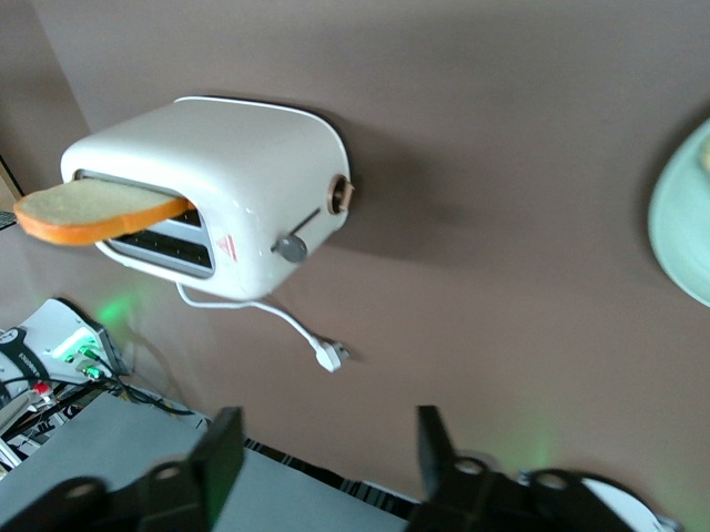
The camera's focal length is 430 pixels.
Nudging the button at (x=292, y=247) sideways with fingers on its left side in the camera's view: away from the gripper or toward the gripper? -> toward the gripper
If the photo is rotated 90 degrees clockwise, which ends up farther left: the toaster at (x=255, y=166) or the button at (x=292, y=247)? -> the button
